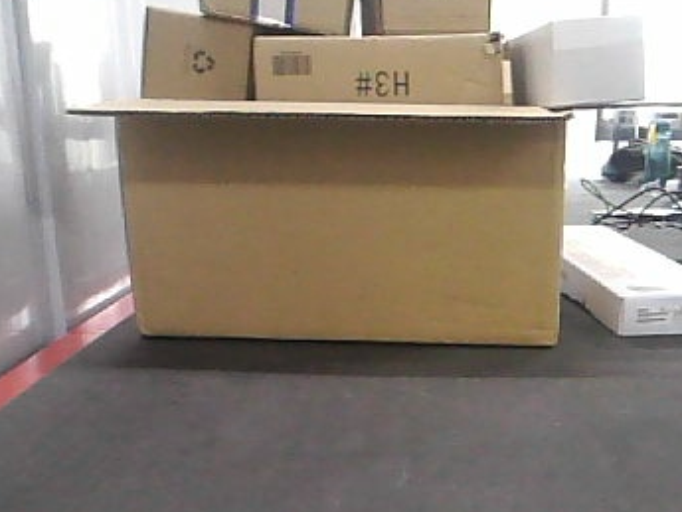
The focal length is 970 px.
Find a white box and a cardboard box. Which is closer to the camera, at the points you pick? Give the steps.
White box: at (572, 64), depth: about 87.5 cm
Cardboard box: at (285, 218), depth: about 98.3 cm
Depths: 87.5 < 98.3
Closer: white box
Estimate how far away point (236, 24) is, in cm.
97.7
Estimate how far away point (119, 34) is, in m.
1.34
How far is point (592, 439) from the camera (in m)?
0.76
